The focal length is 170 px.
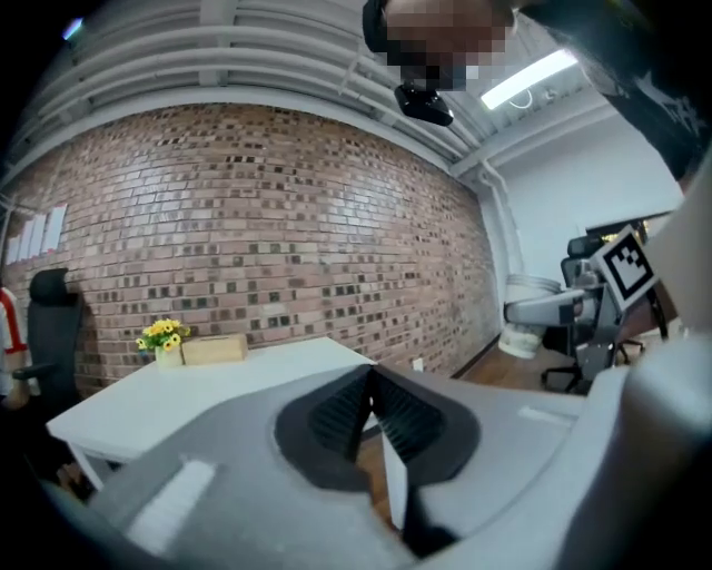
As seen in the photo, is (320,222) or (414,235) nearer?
(320,222)

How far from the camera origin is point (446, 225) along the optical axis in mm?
1355

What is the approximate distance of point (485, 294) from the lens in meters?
1.62

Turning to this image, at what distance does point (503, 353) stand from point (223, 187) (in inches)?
101.22

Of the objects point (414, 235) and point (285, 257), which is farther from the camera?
point (414, 235)

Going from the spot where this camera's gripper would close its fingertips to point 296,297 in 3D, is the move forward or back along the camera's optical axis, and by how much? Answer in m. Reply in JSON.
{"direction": "forward", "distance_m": 0.598}

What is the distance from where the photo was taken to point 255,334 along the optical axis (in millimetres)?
606

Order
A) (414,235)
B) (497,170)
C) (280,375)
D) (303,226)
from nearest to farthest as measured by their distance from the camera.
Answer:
(280,375)
(303,226)
(414,235)
(497,170)

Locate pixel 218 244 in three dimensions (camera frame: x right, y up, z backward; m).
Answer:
(-0.580, 0.163, -0.564)

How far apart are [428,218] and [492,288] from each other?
1338 mm

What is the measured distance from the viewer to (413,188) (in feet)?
3.90

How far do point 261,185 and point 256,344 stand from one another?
2.376 feet

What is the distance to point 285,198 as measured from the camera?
0.72 metres

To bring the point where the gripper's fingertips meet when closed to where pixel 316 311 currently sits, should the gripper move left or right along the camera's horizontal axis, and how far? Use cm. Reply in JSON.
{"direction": "left", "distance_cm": 20.0}

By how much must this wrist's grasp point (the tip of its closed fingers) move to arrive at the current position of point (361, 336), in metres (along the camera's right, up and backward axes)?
(0.004, -0.220, -0.727)

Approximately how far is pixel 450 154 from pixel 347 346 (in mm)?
2339

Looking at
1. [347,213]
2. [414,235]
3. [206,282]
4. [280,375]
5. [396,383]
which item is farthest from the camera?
[414,235]

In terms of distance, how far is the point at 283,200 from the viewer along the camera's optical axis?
2.337ft

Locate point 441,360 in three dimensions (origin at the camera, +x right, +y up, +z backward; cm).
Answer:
(62.0, -57.6, -112.2)

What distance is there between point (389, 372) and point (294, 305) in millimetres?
675

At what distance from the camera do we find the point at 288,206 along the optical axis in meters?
0.72

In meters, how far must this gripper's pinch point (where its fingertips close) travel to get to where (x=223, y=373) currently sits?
0.49

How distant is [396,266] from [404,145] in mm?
1178

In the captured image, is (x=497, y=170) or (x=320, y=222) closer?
(x=320, y=222)

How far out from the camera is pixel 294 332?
0.68m

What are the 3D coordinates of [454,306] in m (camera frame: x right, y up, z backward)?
(0.792, -0.191, -1.269)

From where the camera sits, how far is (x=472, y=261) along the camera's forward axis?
60.26 inches
